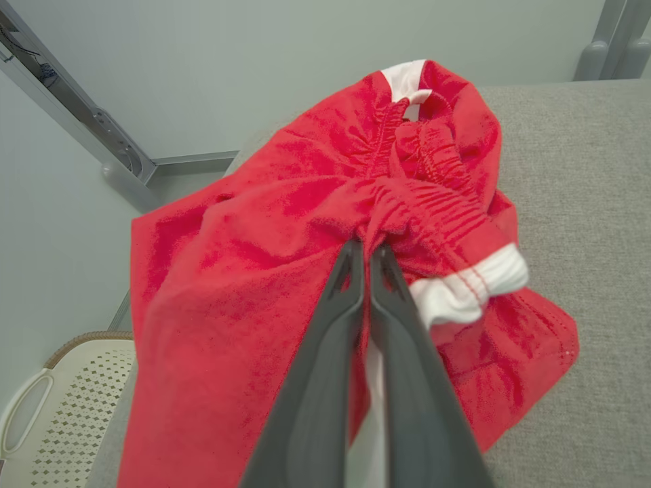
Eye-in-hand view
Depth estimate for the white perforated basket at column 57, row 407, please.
The camera is 0.520 m from the white perforated basket at column 57, row 407.
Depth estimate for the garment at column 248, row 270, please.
The camera is 0.140 m from the garment at column 248, row 270.
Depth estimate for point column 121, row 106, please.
The camera is 0.780 m from point column 121, row 106.
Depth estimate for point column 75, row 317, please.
The camera is 0.561 m from point column 75, row 317.
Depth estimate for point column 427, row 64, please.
The camera is 0.217 m from point column 427, row 64.
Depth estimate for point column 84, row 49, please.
The camera is 0.663 m from point column 84, row 49.
